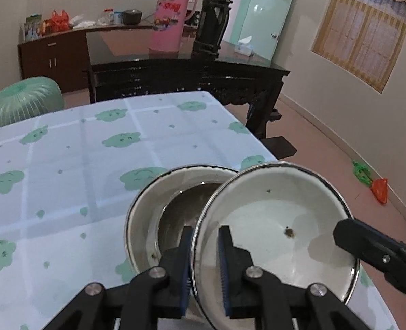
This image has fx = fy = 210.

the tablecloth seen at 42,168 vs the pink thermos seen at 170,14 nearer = The tablecloth.
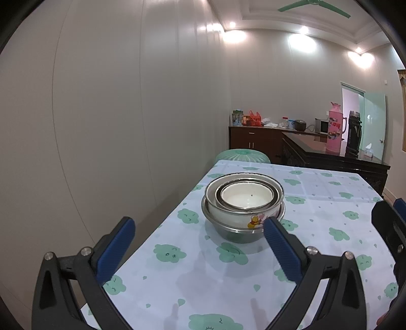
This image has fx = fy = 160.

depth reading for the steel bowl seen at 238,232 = 235mm.
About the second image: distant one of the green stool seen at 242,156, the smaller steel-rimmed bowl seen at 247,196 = The green stool.
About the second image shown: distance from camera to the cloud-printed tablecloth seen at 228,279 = 206mm.
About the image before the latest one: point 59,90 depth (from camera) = 887mm.
